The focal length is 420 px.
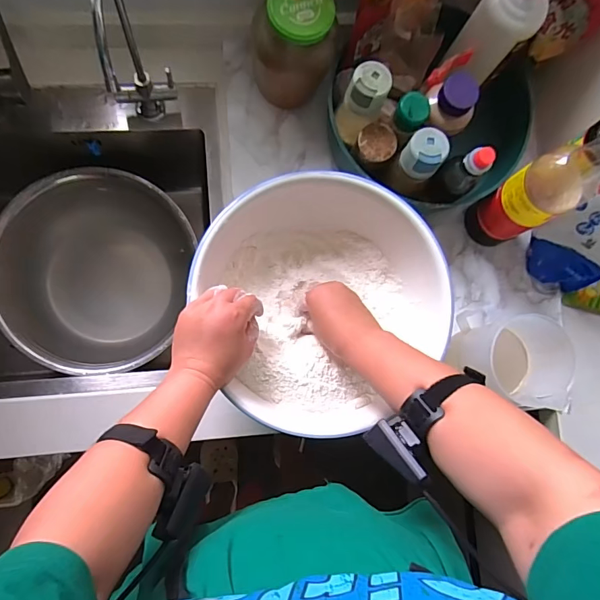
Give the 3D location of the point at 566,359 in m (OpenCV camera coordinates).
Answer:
(0.329, 0.077, 0.546)

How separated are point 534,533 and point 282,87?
0.605 meters

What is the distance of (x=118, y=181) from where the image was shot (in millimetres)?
646

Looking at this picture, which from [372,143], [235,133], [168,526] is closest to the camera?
[168,526]

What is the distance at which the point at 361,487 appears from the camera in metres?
1.179

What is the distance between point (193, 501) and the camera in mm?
385

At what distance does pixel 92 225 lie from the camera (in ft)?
2.385

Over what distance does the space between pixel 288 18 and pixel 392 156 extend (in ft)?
0.680

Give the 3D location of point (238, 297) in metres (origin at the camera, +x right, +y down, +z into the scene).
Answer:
(-0.072, -0.001, 0.489)

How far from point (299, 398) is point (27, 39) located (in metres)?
0.608

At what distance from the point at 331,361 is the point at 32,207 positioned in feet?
1.737

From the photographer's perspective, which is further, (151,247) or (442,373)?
(151,247)

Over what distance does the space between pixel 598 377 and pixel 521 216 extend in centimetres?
33.0

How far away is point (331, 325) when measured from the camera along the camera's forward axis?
0.501 metres

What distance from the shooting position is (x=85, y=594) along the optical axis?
243mm

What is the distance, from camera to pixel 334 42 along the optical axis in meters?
0.599

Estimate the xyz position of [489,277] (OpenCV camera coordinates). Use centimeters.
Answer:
(29.3, -3.1, 69.2)

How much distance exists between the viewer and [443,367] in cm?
41.7

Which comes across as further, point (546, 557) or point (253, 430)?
point (253, 430)

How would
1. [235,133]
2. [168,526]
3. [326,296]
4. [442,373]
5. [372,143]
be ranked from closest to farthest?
[168,526], [442,373], [326,296], [372,143], [235,133]

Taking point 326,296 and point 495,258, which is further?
point 495,258

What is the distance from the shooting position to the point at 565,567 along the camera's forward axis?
0.835 feet

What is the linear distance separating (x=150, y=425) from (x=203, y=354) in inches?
4.32
